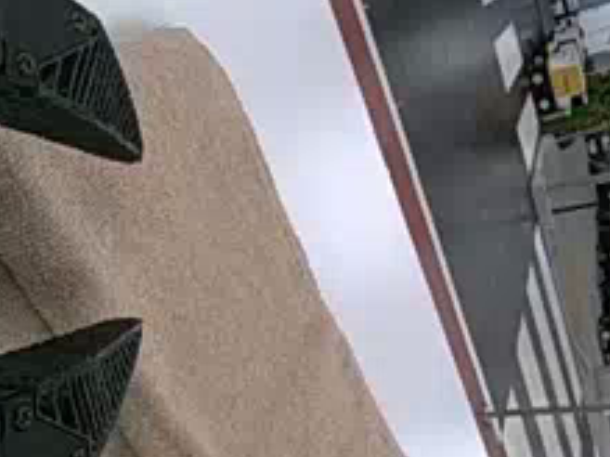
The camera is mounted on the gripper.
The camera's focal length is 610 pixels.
How far back from the lens is the point at <215, 9>, in feet? 1.3
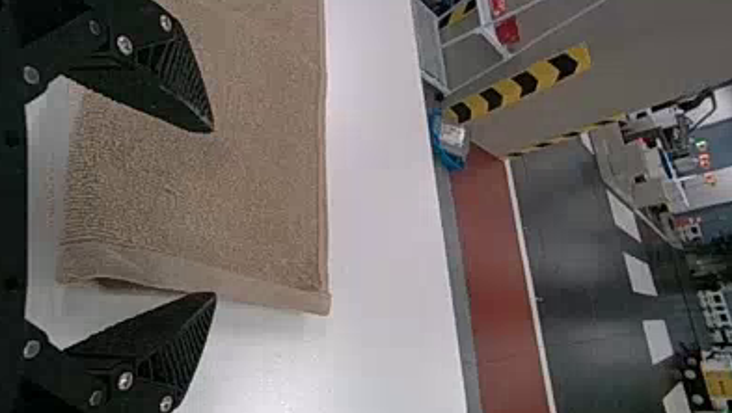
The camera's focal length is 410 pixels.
How far back from the lens is the towel located at <215, 185>, in feet? 0.8
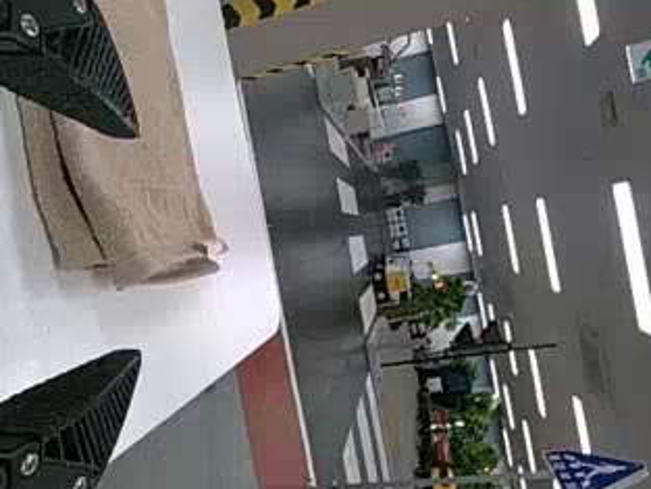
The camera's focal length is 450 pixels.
How far back from the lens is the point at <568, 100>, in feet? 15.0
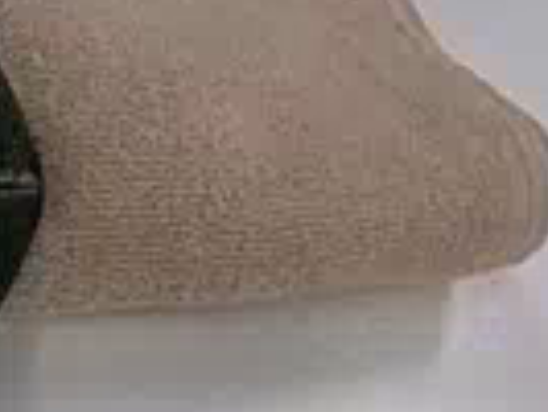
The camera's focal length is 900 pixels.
How far back from the lens is the point at <39, 294>, in feet? 0.7
